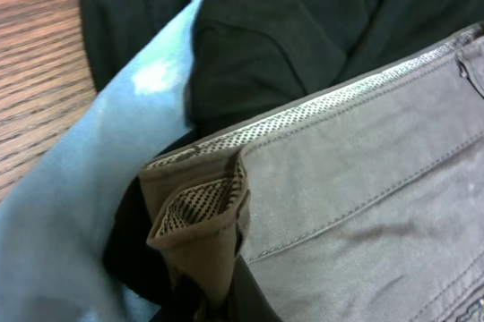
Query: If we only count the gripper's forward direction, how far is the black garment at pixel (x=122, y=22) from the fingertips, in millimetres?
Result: 45 mm
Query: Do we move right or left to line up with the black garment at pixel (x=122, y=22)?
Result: left
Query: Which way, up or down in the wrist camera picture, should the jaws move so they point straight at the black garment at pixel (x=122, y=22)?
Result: up
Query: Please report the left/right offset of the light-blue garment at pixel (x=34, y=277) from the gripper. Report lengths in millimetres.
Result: 56 mm left
